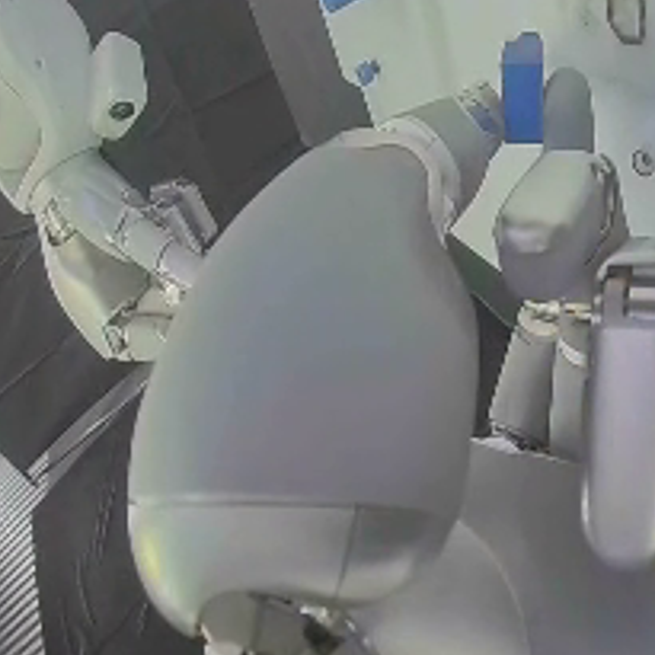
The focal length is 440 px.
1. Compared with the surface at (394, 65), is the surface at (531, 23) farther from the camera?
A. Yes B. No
B
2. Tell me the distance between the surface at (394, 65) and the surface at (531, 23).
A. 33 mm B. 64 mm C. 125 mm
C
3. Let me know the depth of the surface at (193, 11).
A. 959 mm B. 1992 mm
A
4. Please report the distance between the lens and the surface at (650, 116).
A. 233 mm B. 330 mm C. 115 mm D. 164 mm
C
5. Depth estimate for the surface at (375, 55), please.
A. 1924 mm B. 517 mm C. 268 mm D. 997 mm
C
